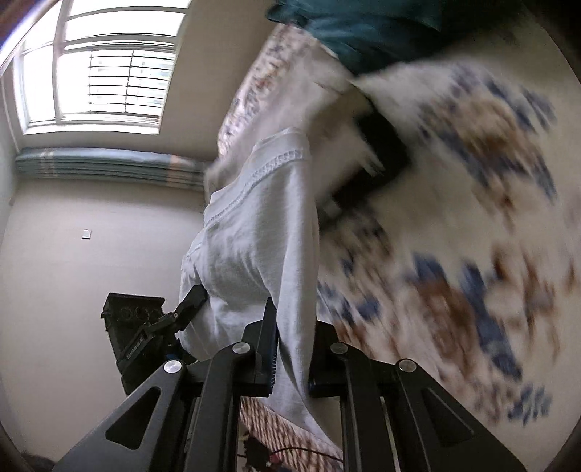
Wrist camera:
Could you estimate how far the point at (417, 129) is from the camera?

~0.9 ft.

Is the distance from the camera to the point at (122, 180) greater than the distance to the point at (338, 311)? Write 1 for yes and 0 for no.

1

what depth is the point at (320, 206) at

~1.3 ft.

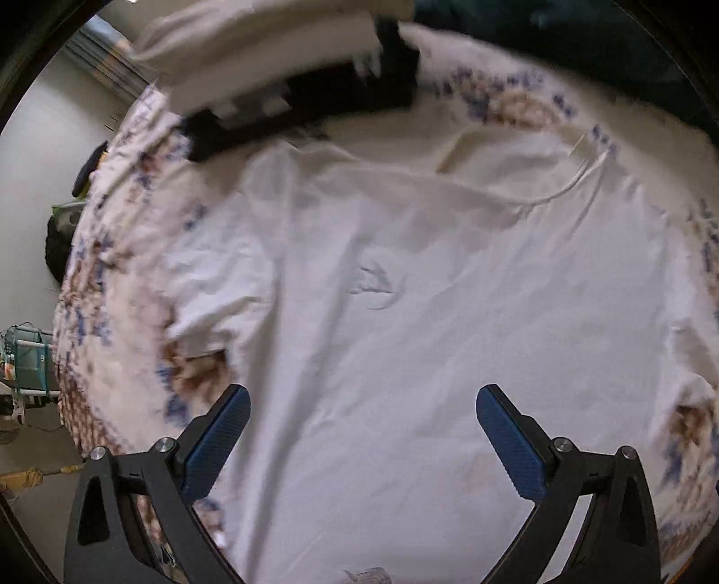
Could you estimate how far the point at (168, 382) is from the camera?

~0.8 ft.

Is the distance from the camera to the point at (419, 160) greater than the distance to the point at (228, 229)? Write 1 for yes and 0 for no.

0

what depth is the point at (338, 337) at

~0.6 ft.

